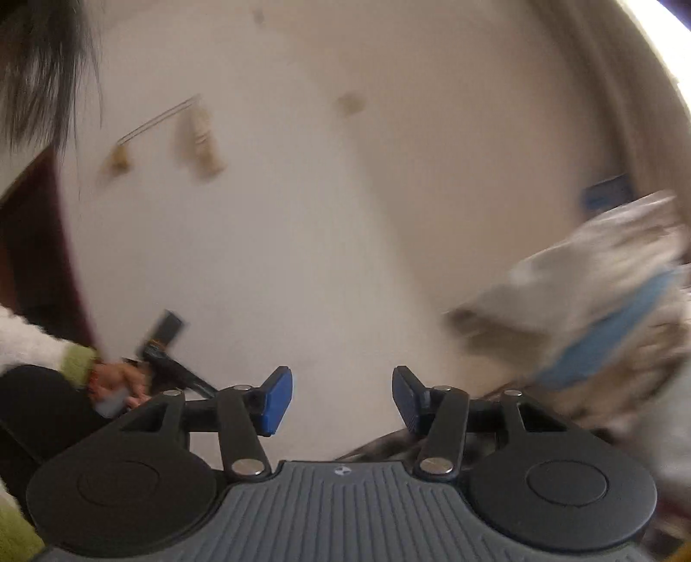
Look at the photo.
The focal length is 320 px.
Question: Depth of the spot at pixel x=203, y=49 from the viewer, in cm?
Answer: around 100.4cm

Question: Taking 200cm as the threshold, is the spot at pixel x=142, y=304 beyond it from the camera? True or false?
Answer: false

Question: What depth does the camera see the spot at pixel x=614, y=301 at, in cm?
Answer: around 24.7cm

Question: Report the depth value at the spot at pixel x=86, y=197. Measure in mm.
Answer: around 1045mm

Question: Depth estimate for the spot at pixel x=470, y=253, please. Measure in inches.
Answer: around 44.9in

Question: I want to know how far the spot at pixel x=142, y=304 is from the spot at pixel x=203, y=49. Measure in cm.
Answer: around 114.0cm

